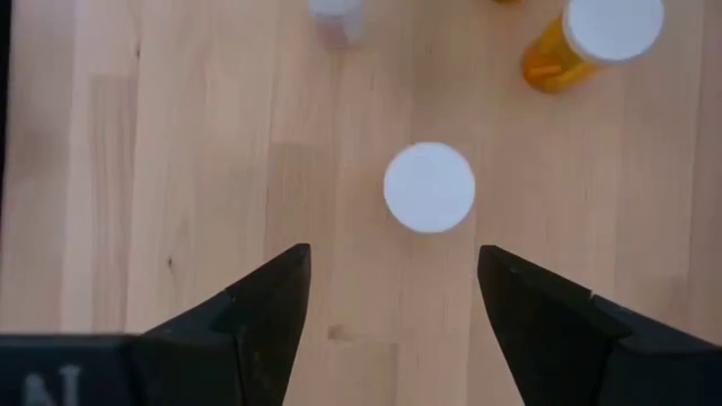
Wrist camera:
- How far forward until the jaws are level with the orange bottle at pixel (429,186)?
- 7.1 cm forward.
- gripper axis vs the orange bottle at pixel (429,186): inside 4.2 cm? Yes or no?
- Yes.
